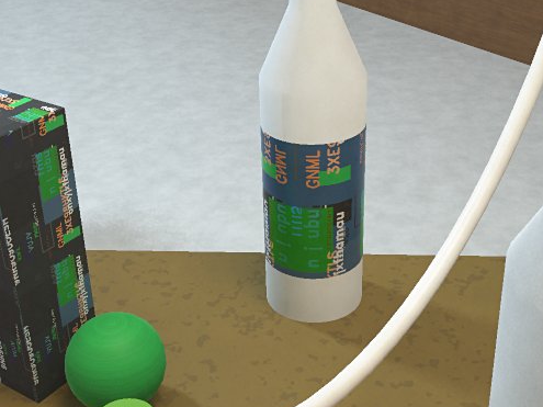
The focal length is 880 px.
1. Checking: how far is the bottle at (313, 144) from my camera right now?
Roughly 60.4 centimetres.
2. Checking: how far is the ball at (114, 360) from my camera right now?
Roughly 55.6 centimetres.
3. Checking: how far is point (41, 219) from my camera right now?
Roughly 56.0 centimetres.
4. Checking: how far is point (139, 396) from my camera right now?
Roughly 56.8 centimetres.
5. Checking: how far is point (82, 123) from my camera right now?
Roughly 284.9 centimetres.
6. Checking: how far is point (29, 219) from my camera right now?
Roughly 55.1 centimetres.
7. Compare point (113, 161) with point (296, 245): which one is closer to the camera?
Point (296, 245).
